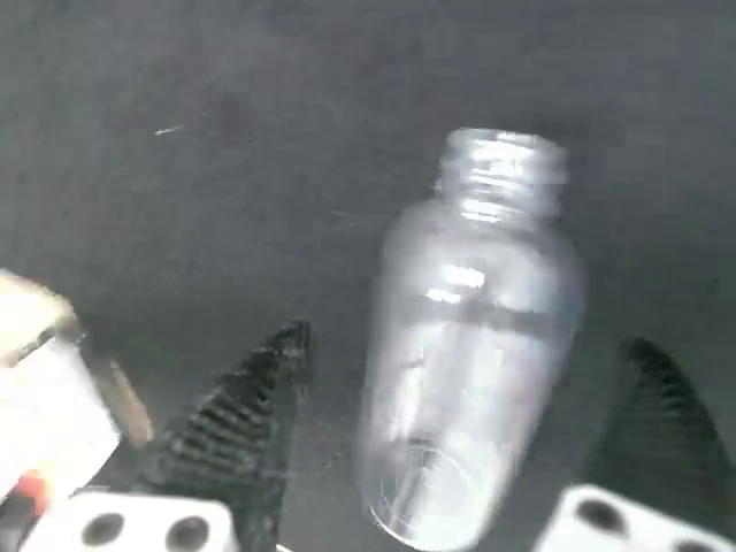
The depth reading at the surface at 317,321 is 7 inches.
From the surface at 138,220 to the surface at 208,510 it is 4 inches.
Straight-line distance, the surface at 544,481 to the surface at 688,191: 4 inches.
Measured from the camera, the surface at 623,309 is 6 inches away.
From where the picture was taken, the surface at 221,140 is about 6 inches away.
